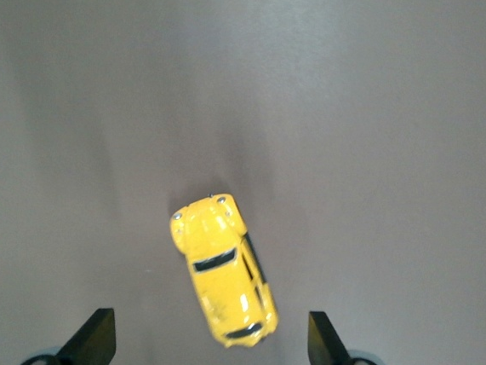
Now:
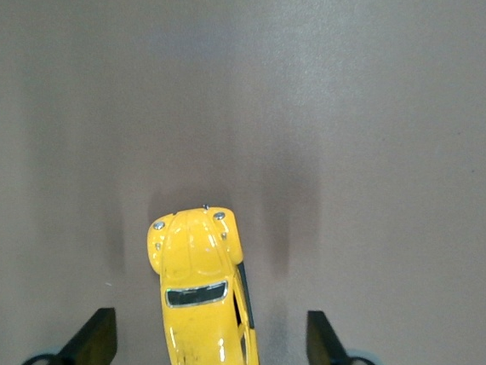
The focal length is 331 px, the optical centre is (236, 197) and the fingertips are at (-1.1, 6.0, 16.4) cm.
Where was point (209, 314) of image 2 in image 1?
[227, 273]
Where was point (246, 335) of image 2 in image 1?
[259, 286]
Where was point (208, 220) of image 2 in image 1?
[213, 205]
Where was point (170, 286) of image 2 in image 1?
[194, 260]
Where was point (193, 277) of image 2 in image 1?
[210, 249]
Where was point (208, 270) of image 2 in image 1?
[220, 242]
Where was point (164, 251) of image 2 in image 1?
[185, 234]
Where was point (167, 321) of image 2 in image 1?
[197, 284]
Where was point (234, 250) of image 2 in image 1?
[237, 223]
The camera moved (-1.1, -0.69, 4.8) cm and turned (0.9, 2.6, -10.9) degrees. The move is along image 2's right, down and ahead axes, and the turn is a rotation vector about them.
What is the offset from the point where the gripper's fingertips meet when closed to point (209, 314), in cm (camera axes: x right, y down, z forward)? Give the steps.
Match in image 1: (227, 273)
Lens distortion: small
Without the rotation = (227, 273) rotated by (-0.9, -2.6, 10.9) degrees = (197, 274)
Parallax in y = 274 − 314 = -40 px
Pixels from centre = 274 − 197 = 77 px
Depth = (focal length × move down − pixels from centre × move ahead) / parallax = (331 × (-0.69) − 77 × 4.8) / (-40) = (-228.39 − 369.6) / (-40) = -597.99 / (-40) = 14.9 cm
Right of the camera = (x − centre x) × depth / focal length = (209 − 236) × 14.9 / 331 = -1.2 cm
Down from the camera = (y − centre y) × depth / focal length = (314 − 197) × 14.9 / 331 = 5.3 cm
Offset = (right, down, depth) − fingertips = (-1.2, 5.3, 14.9) − (-1.1, 6.0, 16.4) = (-0.1, -0.7, -1.5) cm
Between the fingers? yes
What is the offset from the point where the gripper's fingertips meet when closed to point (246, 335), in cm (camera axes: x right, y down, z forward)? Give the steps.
Match in image 1: (259, 286)
Lens distortion: small
Without the rotation = (259, 286) rotated by (-0.9, -2.6, 10.9) degrees = (226, 293)
Parallax in y = 293 − 335 = -42 px
Pixels from centre = 293 − 197 = 96 px
Depth = (focal length × move down − pixels from centre × move ahead) / parallax = (331 × (-0.69) − 96 × 4.8) / (-42) = (-228.39 − 460.8) / (-42) = -689.19 / (-42) = 16.4 cm
Right of the camera = (x − centre x) × depth / focal length = (246 − 236) × 16.4 / 331 = 0.5 cm
Down from the camera = (y − centre y) × depth / focal length = (335 − 197) × 16.4 / 331 = 6.8 cm
Offset = (right, down, depth) − fingertips = (0.5, 6.8, 16.4) − (-1.1, 6.0, 16.4) = (1.6, 0.8, 0.0) cm
Between the fingers? yes
